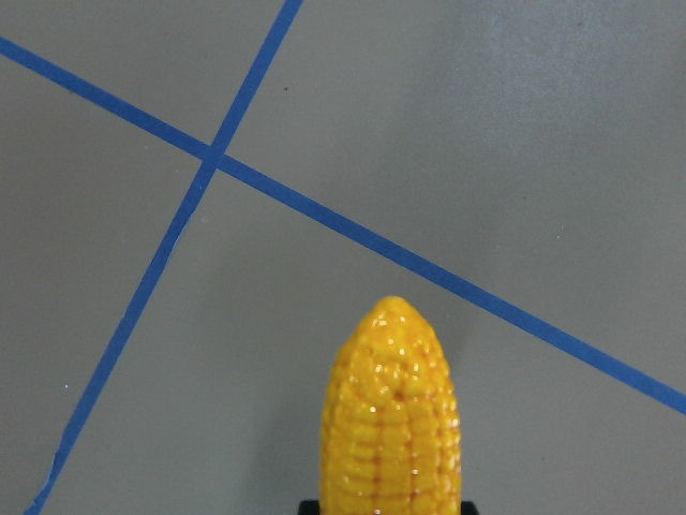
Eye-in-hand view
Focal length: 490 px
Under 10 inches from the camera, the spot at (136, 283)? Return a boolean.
False
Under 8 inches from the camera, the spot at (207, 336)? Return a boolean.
False
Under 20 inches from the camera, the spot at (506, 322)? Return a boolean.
True
